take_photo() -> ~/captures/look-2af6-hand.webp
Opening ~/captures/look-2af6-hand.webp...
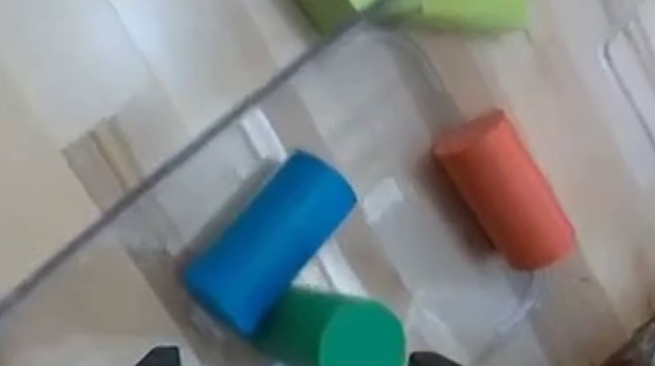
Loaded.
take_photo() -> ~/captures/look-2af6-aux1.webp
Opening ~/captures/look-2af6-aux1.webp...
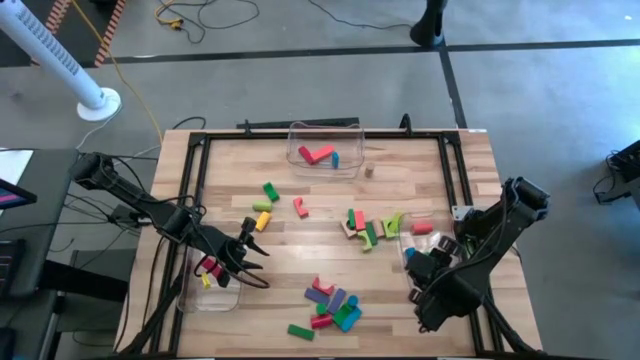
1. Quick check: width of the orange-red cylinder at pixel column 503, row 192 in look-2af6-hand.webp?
0.031 m
